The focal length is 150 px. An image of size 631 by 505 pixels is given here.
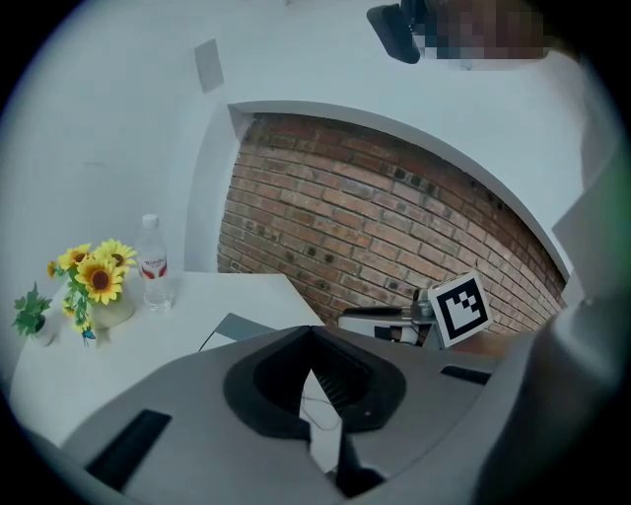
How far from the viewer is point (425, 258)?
0.513 m

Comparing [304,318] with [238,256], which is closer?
[304,318]

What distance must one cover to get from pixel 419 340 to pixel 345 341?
136 millimetres

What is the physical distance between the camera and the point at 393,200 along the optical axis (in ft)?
1.662

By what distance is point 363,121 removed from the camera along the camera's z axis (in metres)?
0.401

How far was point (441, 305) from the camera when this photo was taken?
0.406 feet

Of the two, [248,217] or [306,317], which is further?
[248,217]

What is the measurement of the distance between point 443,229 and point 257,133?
917 millimetres

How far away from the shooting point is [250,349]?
64 mm

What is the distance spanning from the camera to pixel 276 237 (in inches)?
25.52

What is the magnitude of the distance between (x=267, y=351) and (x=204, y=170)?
75.0 cm

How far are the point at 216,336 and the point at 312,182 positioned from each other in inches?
23.43

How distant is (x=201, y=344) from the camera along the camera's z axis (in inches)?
9.43

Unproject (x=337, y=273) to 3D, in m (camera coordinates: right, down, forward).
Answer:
(0.104, 0.091, 0.611)

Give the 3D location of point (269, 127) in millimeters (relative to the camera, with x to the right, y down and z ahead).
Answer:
(-199, -578, 558)

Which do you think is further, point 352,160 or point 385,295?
point 385,295

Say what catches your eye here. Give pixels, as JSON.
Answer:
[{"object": "water bottle", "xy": [153, 265]}]

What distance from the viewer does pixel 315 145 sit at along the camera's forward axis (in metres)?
0.533
